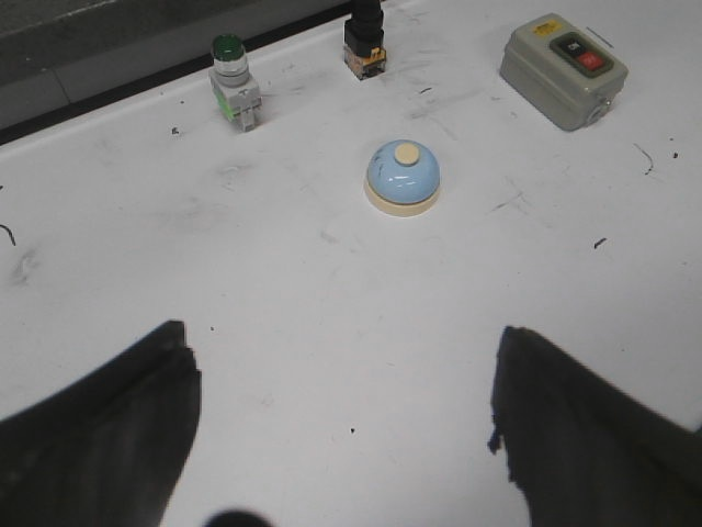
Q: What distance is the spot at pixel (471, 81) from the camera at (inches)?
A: 20.6 in.
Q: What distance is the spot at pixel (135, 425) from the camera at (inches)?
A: 3.4 in.
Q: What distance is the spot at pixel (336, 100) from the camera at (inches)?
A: 19.9 in.
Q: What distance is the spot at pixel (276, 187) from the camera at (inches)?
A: 17.7 in.
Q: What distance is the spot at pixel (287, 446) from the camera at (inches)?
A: 13.5 in.
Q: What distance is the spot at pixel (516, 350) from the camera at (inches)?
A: 4.1 in.
